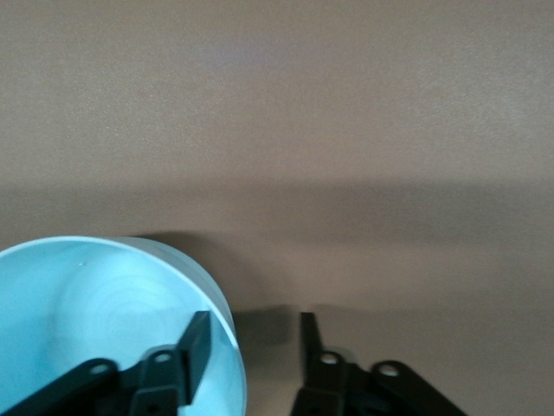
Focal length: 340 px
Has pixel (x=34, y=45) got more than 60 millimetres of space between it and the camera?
Yes.
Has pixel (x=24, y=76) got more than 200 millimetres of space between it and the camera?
No.
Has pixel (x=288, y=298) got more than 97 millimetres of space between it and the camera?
Yes.
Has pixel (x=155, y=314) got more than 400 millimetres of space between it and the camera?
No.
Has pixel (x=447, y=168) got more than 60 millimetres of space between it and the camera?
Yes.
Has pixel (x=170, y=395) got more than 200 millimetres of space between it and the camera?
No.
